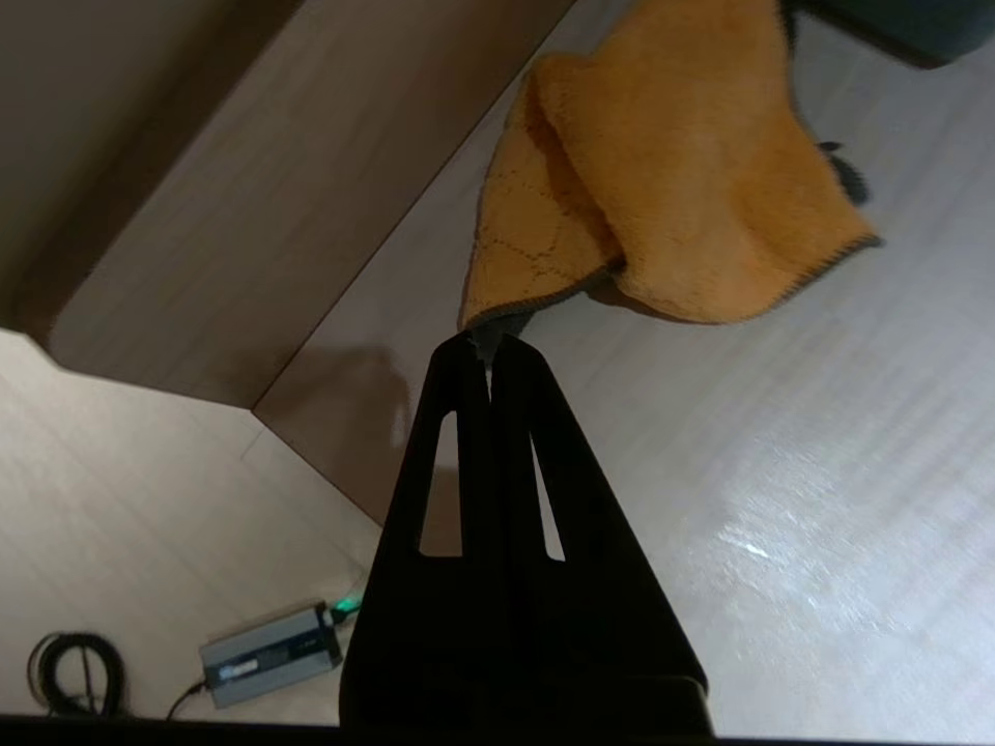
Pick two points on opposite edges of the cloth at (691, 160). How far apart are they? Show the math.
Real span ≈ 14.5 cm
Edge pixels: (490, 165), (826, 158)
Span in the image = √((826 − 490)² + (165 − 158)²) = 336 px
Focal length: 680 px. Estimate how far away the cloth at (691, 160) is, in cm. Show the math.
Distance from the camera = focal length × real span / span in the image = 680 × 14.5 / 336 = 29.3 cm
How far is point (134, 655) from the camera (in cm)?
34.6
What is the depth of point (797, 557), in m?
0.294
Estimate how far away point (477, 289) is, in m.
0.309
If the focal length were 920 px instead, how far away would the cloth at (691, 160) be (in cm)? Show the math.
Distance from the camera = focal length × real span / span in the image = 920 × 14.5 / 336 = 39.7 cm
